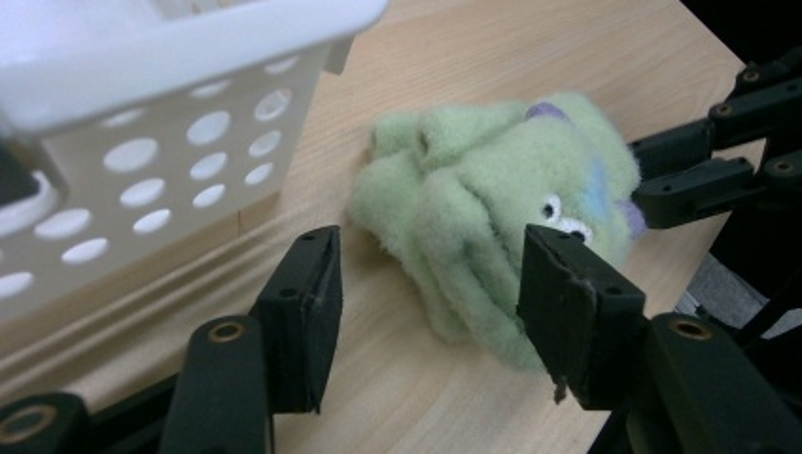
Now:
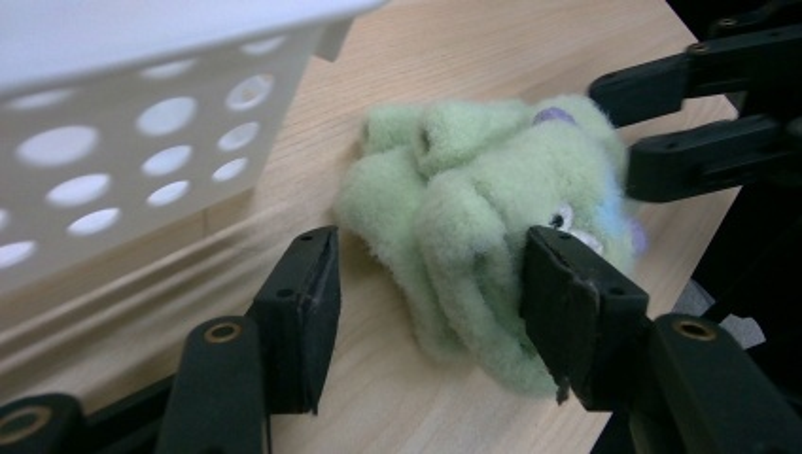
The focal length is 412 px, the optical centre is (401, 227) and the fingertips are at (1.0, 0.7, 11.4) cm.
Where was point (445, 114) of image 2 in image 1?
[440, 117]
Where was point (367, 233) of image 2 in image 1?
[377, 229]
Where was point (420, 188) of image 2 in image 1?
[421, 185]
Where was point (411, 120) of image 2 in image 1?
[413, 125]
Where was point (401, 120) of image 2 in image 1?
[405, 125]
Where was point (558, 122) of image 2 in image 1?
[546, 116]
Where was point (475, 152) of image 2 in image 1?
[467, 149]
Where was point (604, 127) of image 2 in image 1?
[597, 119]
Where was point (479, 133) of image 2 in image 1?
[473, 132]
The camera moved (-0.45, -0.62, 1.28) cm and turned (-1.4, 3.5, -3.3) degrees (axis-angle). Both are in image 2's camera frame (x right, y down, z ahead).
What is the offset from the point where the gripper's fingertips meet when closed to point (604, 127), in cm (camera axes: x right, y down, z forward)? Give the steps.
Same point in image 1: (597, 119)
Lens distortion: small
Corrected for the turn = (597, 119) rotated by (1.4, -3.5, 3.3) degrees = (574, 122)
Shift in x = 574 - 604 = -30 px
Pixels from centre = 574 - 401 = 173 px
Depth = (focal length * move right - pixels from centre * move ahead) / shift = (412 * (-0.45) - 173 * 1.28) / (-30) = (-185.4 - 221.44) / (-30) = -406.84 / (-30) = 13.6 cm
Right of the camera = (x - centre x) * depth / focal length = (604 - 401) * 13.6 / 412 = 6.7 cm
Down from the camera = (y - centre y) * depth / focal length = (127 - 227) * 13.6 / 412 = -3.3 cm
Offset = (right, down, depth) - fingertips = (6.7, -3.3, 13.6) - (1.0, 0.7, 11.4) = (5.7, -4.0, 2.2) cm
Between the fingers? no
